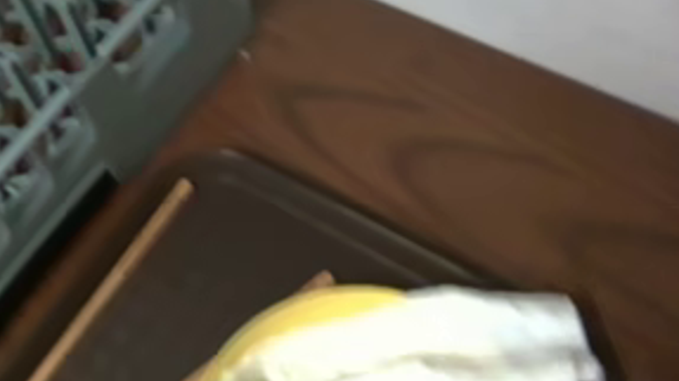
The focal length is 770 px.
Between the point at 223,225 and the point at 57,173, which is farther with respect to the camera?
the point at 223,225

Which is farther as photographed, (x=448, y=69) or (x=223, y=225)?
(x=448, y=69)

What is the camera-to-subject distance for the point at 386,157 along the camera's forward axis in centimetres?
50.3

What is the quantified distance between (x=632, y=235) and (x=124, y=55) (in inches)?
12.65

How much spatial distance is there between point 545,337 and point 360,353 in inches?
3.63

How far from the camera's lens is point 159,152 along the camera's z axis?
0.51 m

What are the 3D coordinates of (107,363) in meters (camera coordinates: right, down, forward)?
(-0.136, 0.102, 0.437)

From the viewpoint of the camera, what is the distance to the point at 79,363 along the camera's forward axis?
17.20 inches

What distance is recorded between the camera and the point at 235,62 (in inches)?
21.35

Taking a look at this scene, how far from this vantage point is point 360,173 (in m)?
0.50

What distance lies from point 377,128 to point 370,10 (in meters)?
0.10

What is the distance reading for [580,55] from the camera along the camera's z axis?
50.5 cm

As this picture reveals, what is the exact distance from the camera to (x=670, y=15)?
44.6cm

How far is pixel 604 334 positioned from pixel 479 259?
0.08 meters

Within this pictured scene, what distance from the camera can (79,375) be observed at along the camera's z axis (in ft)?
1.42

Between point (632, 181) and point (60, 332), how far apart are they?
1.167 ft

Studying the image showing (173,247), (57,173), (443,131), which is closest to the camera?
(57,173)

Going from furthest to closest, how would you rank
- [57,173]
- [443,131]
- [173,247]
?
[443,131]
[173,247]
[57,173]

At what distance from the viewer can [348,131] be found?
513 millimetres

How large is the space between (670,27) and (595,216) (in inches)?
4.46

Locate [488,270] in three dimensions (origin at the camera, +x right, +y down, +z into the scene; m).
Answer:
(0.083, 0.046, 0.464)

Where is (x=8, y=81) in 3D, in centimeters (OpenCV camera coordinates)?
(-23.5, -7.7, 51.4)

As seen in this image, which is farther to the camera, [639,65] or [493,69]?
[493,69]
